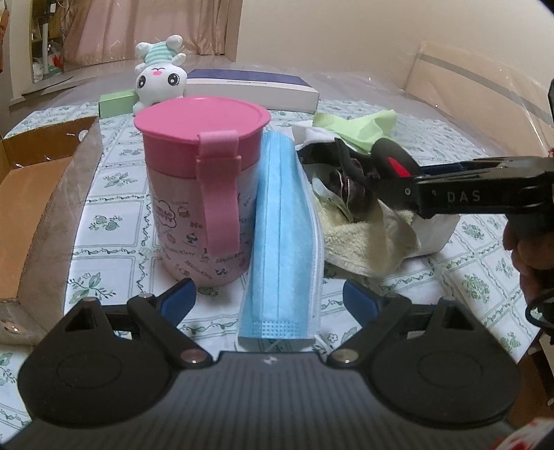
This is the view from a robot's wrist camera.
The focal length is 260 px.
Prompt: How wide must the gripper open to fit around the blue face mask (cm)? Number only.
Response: 5.2

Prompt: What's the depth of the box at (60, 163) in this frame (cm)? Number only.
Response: 31.4

